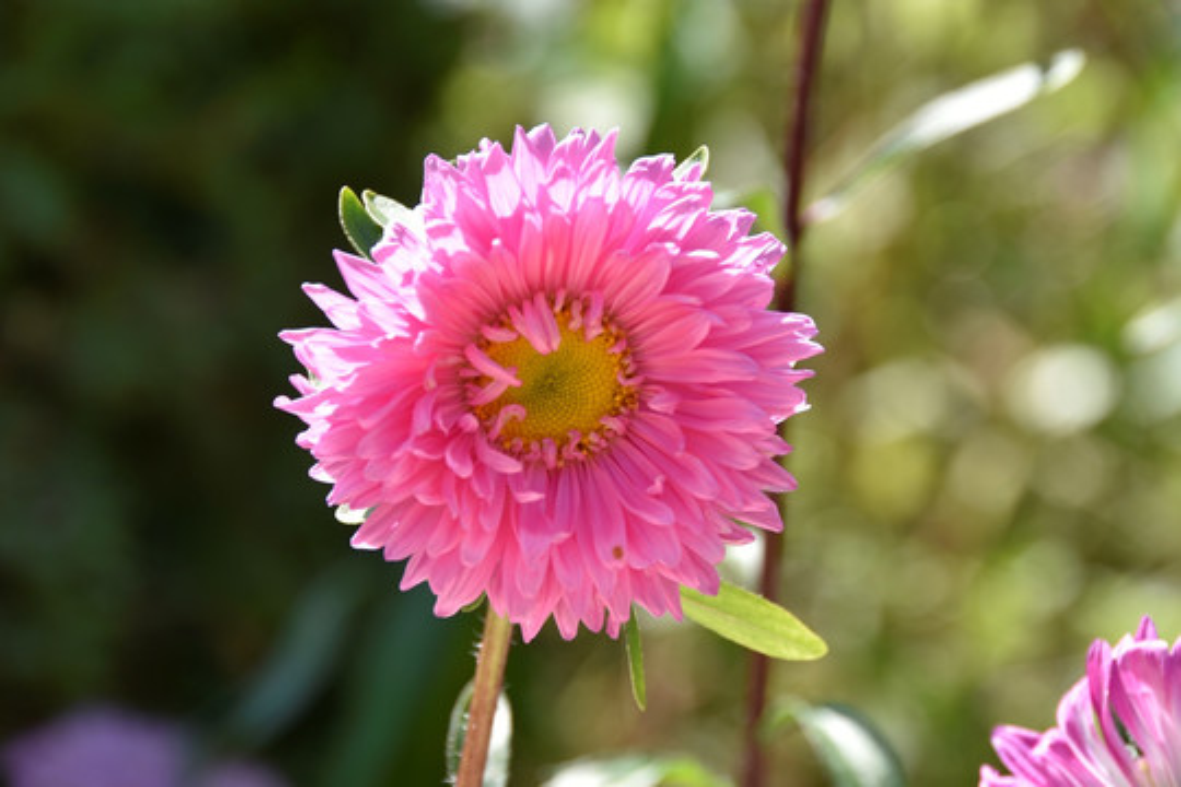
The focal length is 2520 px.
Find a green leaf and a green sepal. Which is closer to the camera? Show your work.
Green leaf: pixel (950, 123), depth ≈ 37.0 cm
Green sepal: pixel (753, 624), depth ≈ 28.8 cm
Compare the depths: 28.8 < 37.0
Closer to the camera: green sepal
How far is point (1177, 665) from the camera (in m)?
0.27
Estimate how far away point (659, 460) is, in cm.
27.6
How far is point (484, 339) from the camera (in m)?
0.28
